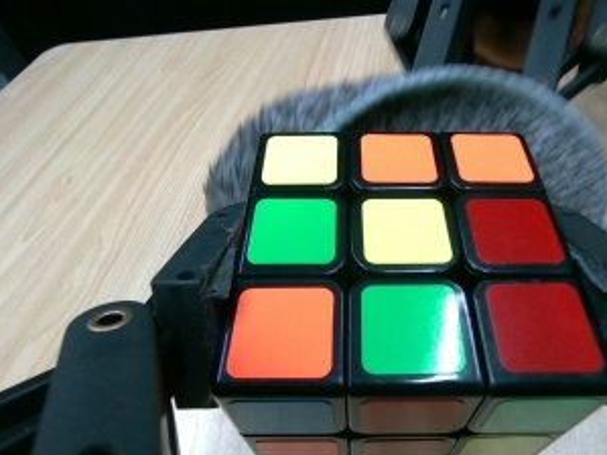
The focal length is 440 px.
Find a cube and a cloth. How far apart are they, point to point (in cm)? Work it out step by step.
Cube: pixel (409, 252), depth: about 7.8 cm
Cloth: pixel (541, 112), depth: about 12.0 cm
Difference in the image plane: about 5.5 cm
Depth difference = 12.0 - 7.8 = 4.2 cm
Distance = sqrt(difference in the image plane^2 + depth difference^2) = sqrt(5.5^2 + 4.2^2) = 6.9 cm
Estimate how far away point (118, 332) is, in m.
0.07
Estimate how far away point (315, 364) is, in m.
0.07
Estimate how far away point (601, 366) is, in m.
0.07
